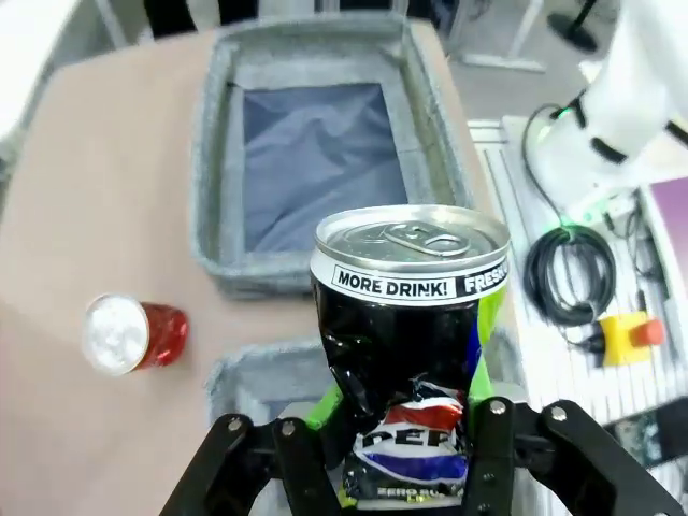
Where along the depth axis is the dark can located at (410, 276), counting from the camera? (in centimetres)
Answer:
approx. 9 centimetres
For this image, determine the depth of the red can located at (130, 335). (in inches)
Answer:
approx. 8 inches
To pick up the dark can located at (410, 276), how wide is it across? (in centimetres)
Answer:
approx. 5 centimetres
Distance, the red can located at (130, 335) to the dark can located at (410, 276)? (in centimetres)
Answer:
approx. 20 centimetres
